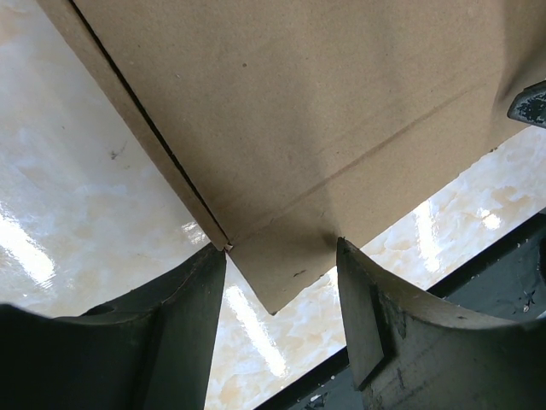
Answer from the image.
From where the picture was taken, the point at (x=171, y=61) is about 9 centimetres away.
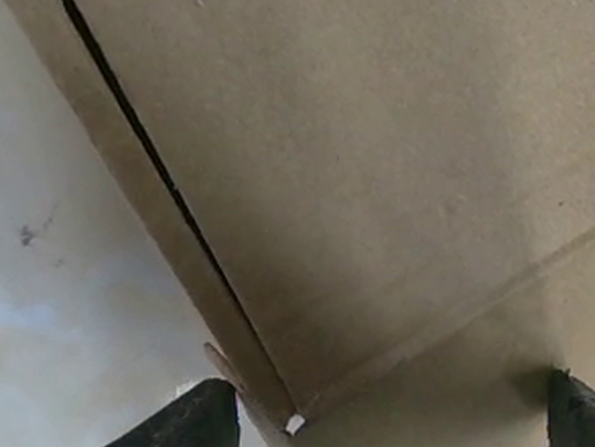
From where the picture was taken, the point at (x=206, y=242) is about 11 centimetres away.
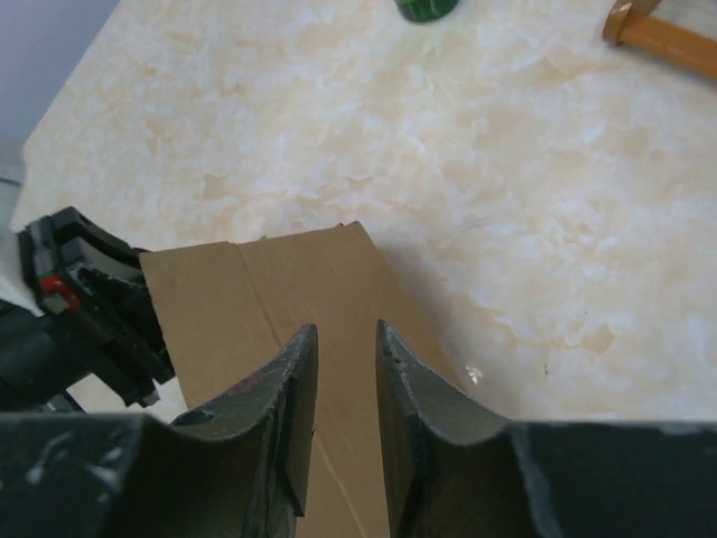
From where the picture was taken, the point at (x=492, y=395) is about 29 centimetres away.
